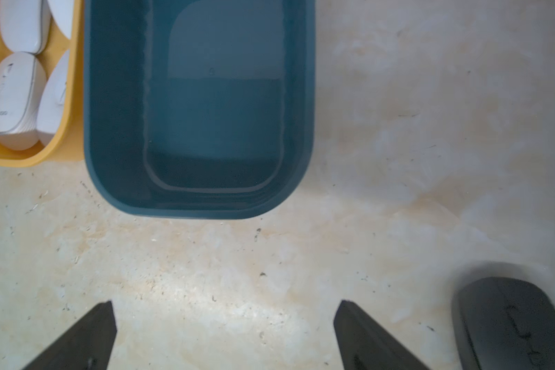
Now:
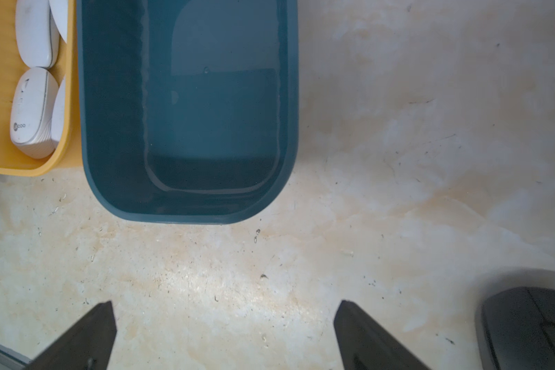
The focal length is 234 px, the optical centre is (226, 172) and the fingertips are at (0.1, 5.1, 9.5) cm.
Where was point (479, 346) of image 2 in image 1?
[455, 331]
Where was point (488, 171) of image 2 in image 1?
[461, 178]
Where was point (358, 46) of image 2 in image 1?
[355, 62]
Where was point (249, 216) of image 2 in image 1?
[257, 213]
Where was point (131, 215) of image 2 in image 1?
[134, 209]
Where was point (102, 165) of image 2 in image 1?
[104, 156]
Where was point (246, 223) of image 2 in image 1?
[248, 222]
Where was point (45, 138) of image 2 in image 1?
[29, 128]
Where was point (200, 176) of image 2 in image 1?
[201, 175]
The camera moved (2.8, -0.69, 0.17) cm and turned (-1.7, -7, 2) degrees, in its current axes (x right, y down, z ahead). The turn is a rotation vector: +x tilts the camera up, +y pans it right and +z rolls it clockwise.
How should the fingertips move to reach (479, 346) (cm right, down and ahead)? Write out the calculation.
Same point in image 1: (455, 331)
Lens distortion: small
Without the rotation = (455, 331) rotated by (1.7, 7, -2) degrees = (519, 333)
Disparity in x = 519 - 479 = 40 px
Pixels from centre = 519 - 226 = 293 px
Depth = (focal length · move right - pixels from centre · move ahead) / disparity = (234 · 2.8 - 293 · 0.17) / 40 = (655.2 - 49.81) / 40 = 605.39 / 40 = 15.1 cm
Right of the camera ≈ 16.4 cm
Down from the camera ≈ 10.5 cm
Offset = (right, down, depth) - fingertips = (16.4, 10.5, 15.1) - (0.1, 5.1, 9.5) = (16.3, 5.4, 5.6) cm
Between the fingers? no
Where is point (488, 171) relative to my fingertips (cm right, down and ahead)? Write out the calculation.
Same point in image 1: (461, 178)
Lens distortion: small
Without the rotation = (461, 178) rotated by (1.7, 7, -2) degrees = (527, 161)
Disparity in x = 527 - 488 = 39 px
Pixels from centre = 527 - 226 = 301 px
Depth = (focal length · move right - pixels from centre · move ahead) / disparity = (234 · 2.8 - 301 · 0.17) / 39 = (655.2 - 51.17) / 39 = 604.03 / 39 = 15.5 cm
Right of the camera = (x - centre x) · depth / focal length = (488 - 226) · 15.5 / 234 = 17.4 cm
Down from the camera = (y - centre y) · depth / focal length = (171 - 172) · 15.5 / 234 = -0.1 cm
Offset = (right, down, depth) - fingertips = (17.4, -0.1, 15.5) - (0.1, 5.1, 9.5) = (17.3, -5.2, 6.0) cm
Between the fingers? no
